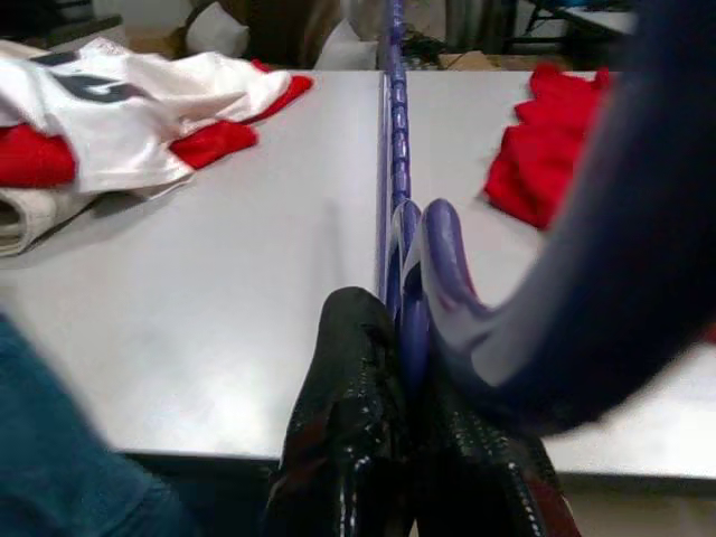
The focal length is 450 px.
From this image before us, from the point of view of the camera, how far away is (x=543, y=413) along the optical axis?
2.56 inches

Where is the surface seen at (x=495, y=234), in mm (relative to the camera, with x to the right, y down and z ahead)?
(97, -24, 327)

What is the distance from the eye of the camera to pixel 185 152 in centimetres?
43.5

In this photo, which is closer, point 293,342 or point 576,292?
point 576,292

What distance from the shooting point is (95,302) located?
26.7cm

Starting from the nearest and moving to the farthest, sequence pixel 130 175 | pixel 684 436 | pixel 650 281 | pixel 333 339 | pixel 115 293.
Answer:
pixel 650 281 → pixel 333 339 → pixel 684 436 → pixel 115 293 → pixel 130 175

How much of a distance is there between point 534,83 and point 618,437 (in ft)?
1.74

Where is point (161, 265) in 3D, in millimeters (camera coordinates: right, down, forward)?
(-129, -2, 298)

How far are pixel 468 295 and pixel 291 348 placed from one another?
17.8 centimetres

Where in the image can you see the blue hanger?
(395, 169)

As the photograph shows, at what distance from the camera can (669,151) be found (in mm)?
46

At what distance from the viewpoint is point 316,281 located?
11.17 inches

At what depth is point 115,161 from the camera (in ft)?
1.17

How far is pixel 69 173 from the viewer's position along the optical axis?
334mm

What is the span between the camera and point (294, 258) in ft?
1.00

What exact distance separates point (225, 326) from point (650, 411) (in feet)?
0.70

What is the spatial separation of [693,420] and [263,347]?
20.4 cm

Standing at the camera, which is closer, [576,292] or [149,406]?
[576,292]
